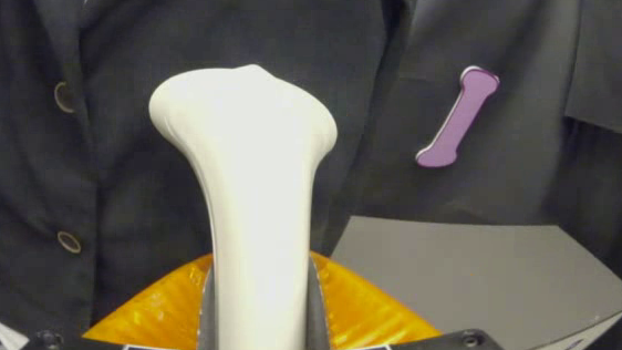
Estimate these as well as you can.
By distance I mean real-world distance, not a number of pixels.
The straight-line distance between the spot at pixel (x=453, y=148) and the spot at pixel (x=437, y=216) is twenty-two centimetres.
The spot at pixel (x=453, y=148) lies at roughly eighty-four centimetres from the camera.
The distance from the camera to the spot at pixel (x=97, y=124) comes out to twenty centimetres.
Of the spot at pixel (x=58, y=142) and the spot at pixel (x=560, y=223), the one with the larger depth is the spot at pixel (x=560, y=223).
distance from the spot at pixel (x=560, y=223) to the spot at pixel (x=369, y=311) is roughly ninety-eight centimetres
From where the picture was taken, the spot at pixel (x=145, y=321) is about nine centimetres away.
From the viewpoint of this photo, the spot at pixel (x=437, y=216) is ninety-three centimetres away.
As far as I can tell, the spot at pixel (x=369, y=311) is eleven centimetres from the camera.
